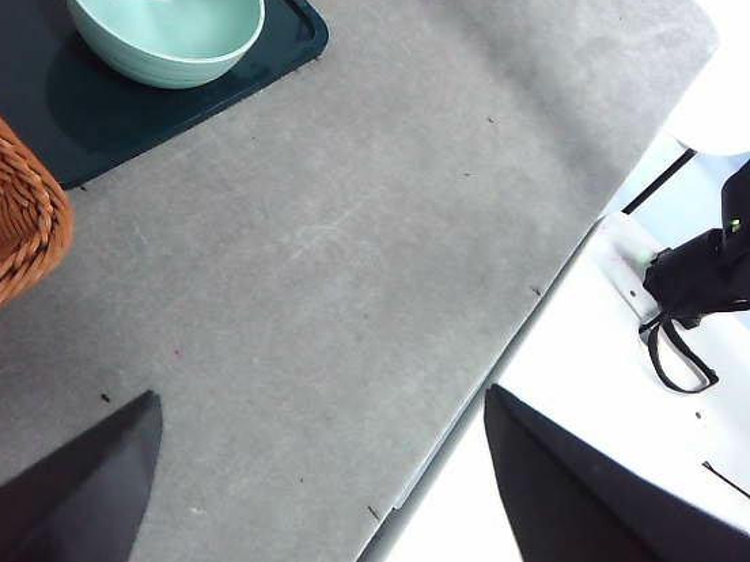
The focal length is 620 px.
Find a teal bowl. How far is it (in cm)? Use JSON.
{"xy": [171, 18], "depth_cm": 43.2}
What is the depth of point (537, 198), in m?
0.53
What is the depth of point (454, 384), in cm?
40.9
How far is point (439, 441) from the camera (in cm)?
38.8
